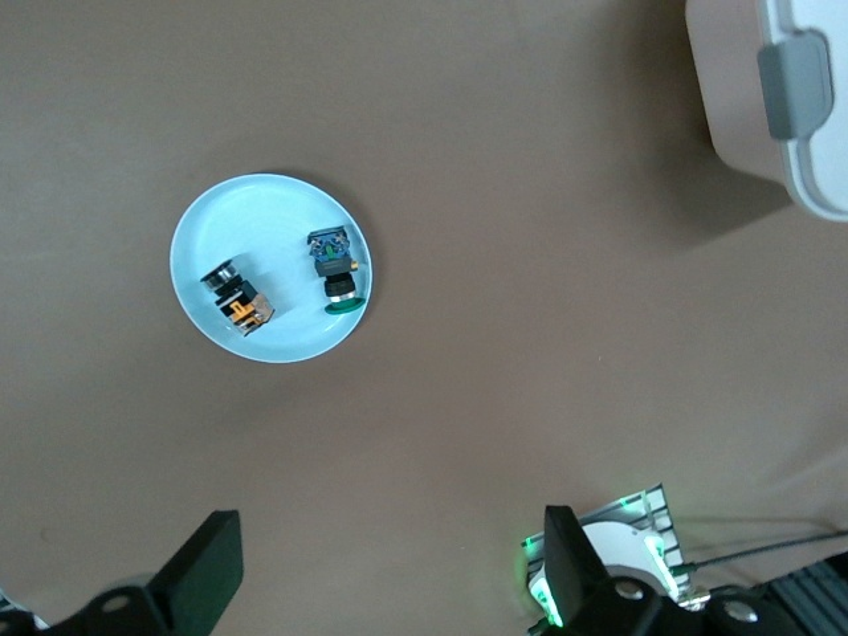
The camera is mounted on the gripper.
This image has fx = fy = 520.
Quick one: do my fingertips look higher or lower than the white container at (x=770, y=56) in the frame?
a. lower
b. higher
a
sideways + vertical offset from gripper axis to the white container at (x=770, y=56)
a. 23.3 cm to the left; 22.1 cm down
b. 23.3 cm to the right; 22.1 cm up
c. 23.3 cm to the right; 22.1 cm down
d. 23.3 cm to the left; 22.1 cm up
b
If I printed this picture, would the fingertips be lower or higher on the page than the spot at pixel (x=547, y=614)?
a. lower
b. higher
b
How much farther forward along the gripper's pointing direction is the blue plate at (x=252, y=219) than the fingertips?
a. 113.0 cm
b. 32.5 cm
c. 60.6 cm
b
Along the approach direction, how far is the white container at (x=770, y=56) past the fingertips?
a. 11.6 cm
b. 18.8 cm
b
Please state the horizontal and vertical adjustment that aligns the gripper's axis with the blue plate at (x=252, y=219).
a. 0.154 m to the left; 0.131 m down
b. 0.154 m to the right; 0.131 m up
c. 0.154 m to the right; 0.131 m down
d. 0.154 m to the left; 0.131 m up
d
